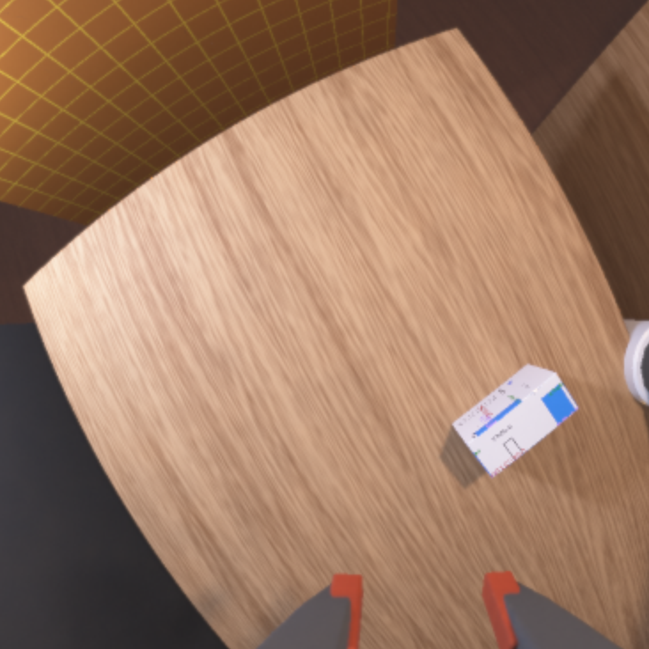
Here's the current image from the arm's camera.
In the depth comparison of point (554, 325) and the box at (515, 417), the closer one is the box at (515, 417).
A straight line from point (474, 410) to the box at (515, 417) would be 6 cm long.
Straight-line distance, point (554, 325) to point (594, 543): 25 cm.
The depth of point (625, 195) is 72 cm.
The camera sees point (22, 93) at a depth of 34 cm.
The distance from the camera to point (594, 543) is 36 cm.
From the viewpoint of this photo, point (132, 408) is 42 cm away.
